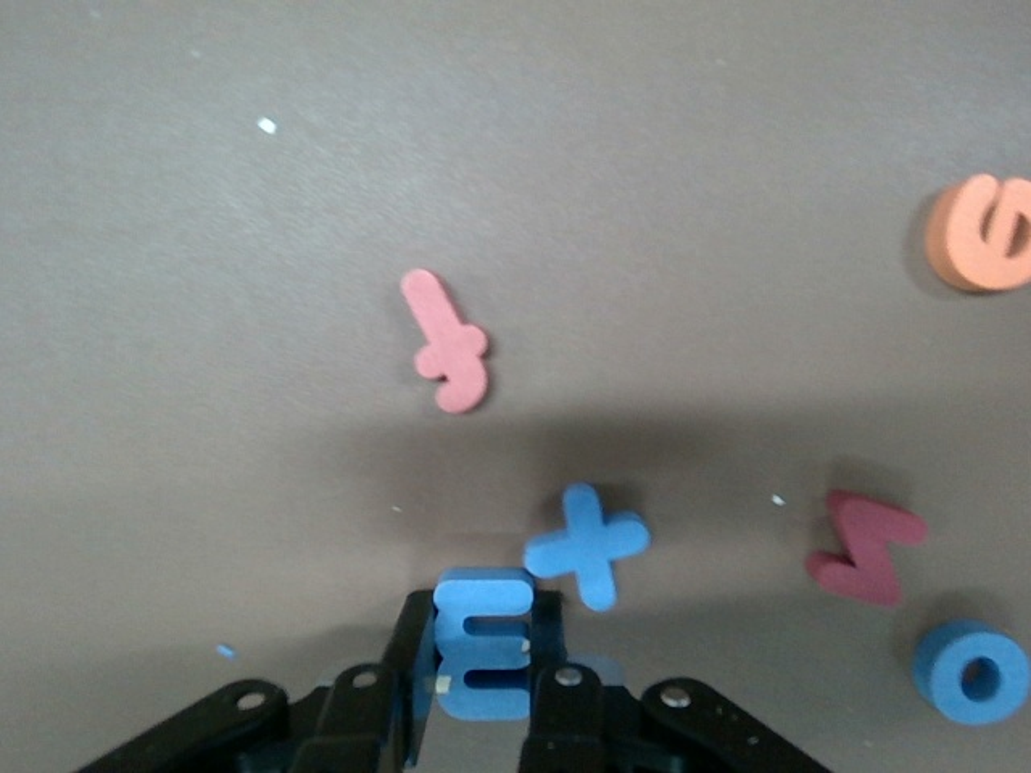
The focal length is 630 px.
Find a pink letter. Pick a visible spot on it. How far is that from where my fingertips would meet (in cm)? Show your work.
Where the fingertips would meet: at (481, 629), depth ~ 16.4 cm
Pink letter: at (447, 338), depth ~ 14.6 cm
Forward = object depth - fingertip depth = 14.6 - 16.4 = -1.8 cm
Right of the fingertips ~ -0.7 cm
Down from the fingertips ~ -7.5 cm
Distance = sqrt(forward**2 + right**2 + down**2) = sqrt((-1.8)**2 + (-0.7)**2 + (-7.5)**2) = 7.7 cm
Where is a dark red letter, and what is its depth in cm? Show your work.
Location: (865, 548)
Opposite edges: (848, 598), (880, 502)
Size in the image = sqrt((880 - 848)**2 + (598 - 502)**2) = 101 px
Actual size ~ 2.5 cm
Depth = focal length * actual size / size in the image = 630 * 2.5 / 101 = 15.6 cm
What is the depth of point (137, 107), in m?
0.14
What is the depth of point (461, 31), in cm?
14.3
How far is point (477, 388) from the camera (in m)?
0.15
